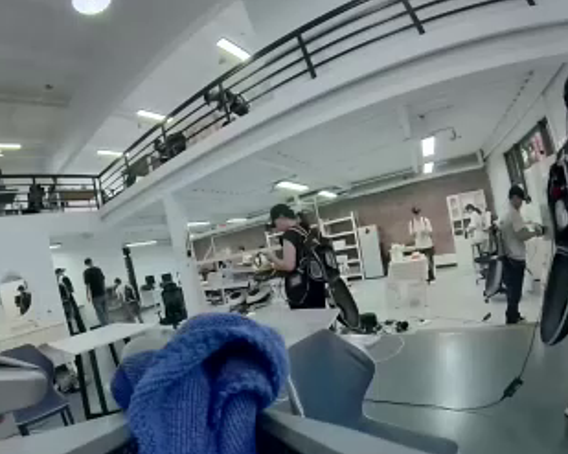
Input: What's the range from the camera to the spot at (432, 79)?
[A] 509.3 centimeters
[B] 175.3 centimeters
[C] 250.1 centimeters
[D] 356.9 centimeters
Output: C
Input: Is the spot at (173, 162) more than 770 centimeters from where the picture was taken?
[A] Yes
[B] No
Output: B
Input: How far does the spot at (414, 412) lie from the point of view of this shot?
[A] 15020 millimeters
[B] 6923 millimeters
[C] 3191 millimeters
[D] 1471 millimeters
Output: D
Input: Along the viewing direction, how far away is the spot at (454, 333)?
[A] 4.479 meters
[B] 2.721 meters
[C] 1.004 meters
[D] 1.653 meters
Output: B
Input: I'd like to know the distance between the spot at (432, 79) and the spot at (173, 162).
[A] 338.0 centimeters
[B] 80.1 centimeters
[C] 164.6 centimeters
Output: A
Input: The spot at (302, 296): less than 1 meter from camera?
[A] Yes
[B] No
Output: B
